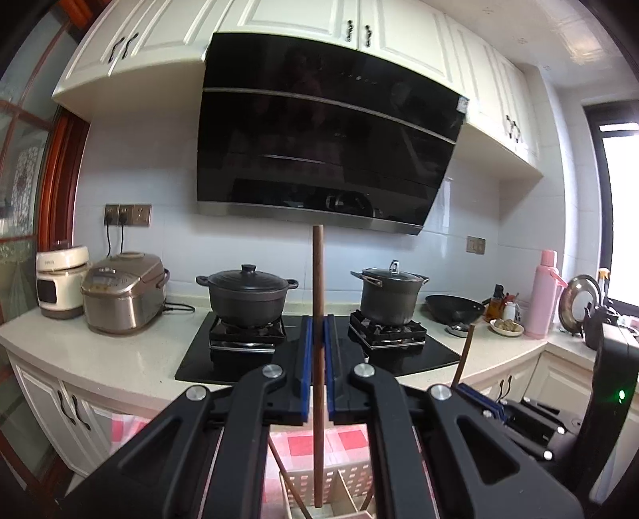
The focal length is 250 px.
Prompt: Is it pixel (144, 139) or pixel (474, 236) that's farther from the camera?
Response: Pixel (474, 236)

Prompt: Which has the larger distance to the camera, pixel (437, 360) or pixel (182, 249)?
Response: Pixel (182, 249)

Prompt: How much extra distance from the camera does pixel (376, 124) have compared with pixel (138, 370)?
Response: ~11.2 inches

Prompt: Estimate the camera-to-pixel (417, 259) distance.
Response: ~44.9 inches

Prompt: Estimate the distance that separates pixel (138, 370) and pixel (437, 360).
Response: ~31.6 inches

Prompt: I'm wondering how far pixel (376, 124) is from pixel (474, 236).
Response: ~36.6 inches

